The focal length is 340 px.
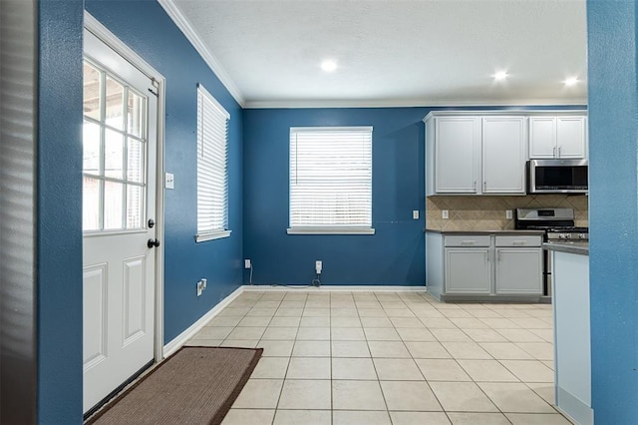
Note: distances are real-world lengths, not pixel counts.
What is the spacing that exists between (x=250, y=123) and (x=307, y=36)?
2.01 m

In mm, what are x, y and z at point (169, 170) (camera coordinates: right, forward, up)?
(-1142, 2615, 325)

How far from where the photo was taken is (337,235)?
4832mm

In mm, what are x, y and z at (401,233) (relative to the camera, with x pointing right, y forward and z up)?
(1156, 4797, -301)

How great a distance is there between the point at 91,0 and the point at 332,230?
11.9ft

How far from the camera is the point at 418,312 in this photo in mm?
3766

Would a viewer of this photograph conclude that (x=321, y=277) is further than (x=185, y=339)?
Yes

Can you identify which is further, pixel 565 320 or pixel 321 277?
pixel 321 277

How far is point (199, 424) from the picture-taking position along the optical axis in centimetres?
170

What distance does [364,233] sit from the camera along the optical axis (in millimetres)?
4805

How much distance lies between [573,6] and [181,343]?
409 centimetres

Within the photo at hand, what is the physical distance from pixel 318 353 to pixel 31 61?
239cm

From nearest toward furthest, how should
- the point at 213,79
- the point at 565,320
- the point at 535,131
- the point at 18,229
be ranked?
the point at 18,229
the point at 565,320
the point at 213,79
the point at 535,131

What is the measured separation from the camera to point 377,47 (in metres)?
3.28

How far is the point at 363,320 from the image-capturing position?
3.45 metres

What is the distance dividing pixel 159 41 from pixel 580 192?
4902mm

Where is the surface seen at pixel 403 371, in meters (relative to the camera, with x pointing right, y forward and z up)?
(0.57, 2.31, -1.08)

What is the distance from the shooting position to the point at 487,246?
4164mm

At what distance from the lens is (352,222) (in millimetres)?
4848

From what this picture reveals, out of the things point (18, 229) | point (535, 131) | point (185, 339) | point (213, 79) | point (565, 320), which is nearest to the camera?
point (18, 229)

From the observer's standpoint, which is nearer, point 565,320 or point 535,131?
point 565,320

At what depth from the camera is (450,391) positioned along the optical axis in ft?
6.73

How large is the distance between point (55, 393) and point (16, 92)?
773 millimetres
